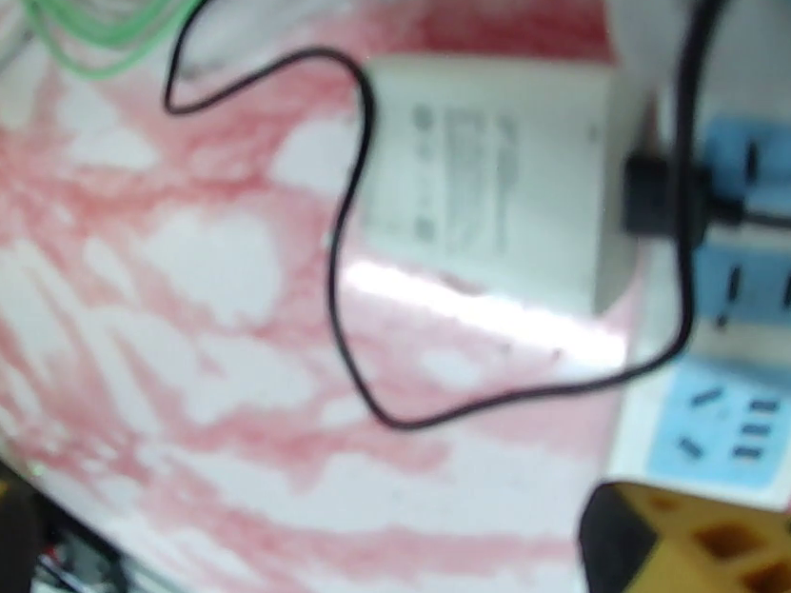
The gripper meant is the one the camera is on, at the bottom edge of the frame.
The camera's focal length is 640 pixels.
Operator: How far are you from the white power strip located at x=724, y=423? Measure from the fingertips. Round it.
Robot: Distance is 9 cm.
